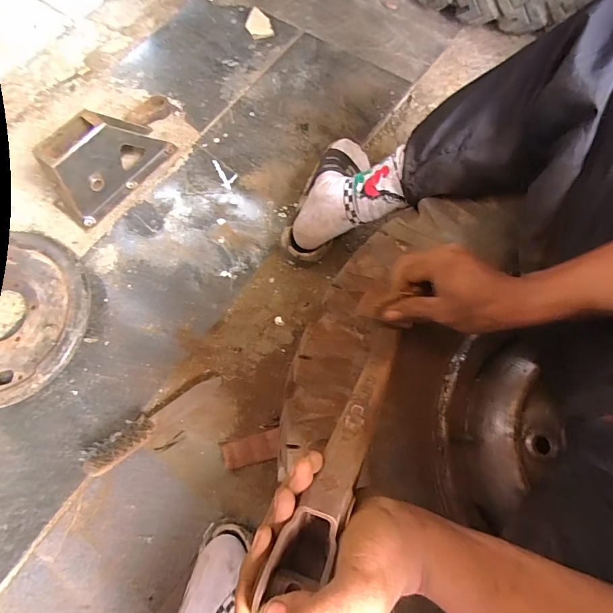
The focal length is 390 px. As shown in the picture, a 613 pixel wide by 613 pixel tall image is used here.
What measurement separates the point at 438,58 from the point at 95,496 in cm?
104.2

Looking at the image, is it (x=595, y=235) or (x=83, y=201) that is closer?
(x=595, y=235)

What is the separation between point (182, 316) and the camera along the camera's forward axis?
0.659m

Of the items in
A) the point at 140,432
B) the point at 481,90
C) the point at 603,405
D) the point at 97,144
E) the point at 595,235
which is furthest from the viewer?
the point at 97,144

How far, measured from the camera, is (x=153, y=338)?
2.120 feet

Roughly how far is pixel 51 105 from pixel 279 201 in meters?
0.510

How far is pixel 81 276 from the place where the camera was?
0.634m

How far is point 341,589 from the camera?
18.6cm

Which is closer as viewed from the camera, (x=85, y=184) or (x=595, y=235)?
(x=595, y=235)

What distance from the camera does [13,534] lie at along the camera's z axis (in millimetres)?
542

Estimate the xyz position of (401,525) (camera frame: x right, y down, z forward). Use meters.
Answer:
(0.056, 0.128, 0.228)

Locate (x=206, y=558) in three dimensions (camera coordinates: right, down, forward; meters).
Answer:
(-0.125, 0.314, 0.485)

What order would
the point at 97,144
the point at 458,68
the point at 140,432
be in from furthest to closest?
1. the point at 458,68
2. the point at 97,144
3. the point at 140,432

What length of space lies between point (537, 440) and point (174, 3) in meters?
1.111

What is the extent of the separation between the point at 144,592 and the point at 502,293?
1.947 ft

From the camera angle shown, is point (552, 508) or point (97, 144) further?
point (97, 144)

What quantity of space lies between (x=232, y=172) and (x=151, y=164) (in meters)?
0.162

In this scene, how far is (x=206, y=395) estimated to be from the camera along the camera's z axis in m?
0.622

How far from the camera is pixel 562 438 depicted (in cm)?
45.1

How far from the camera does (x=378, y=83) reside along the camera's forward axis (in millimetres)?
815

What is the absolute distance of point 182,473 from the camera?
1.916 ft

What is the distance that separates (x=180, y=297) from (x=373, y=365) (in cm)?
41.1

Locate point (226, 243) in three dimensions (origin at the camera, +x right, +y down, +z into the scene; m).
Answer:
(-0.146, -0.114, 0.707)
